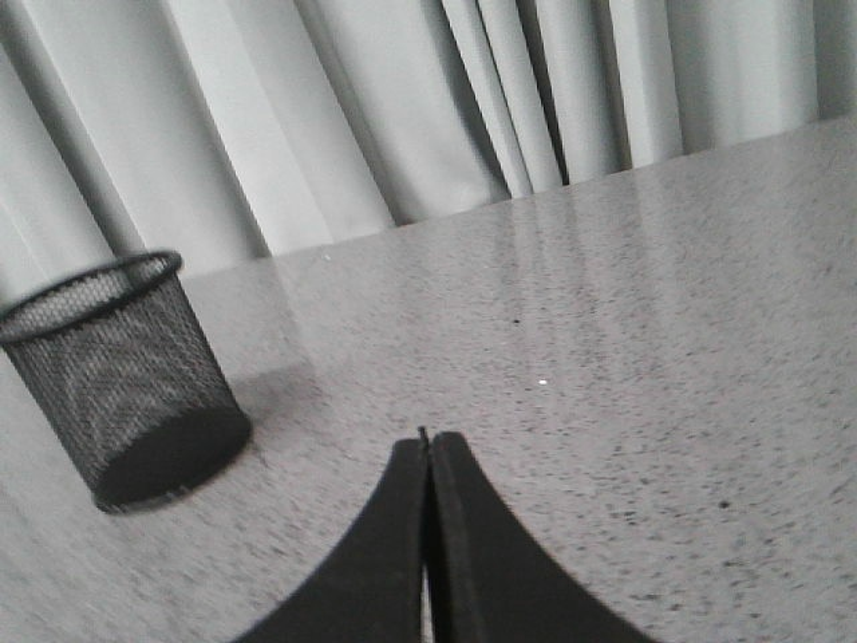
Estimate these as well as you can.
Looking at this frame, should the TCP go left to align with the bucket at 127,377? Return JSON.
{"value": true}

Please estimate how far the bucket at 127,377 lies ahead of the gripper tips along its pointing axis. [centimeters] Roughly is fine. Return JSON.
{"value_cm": 16}

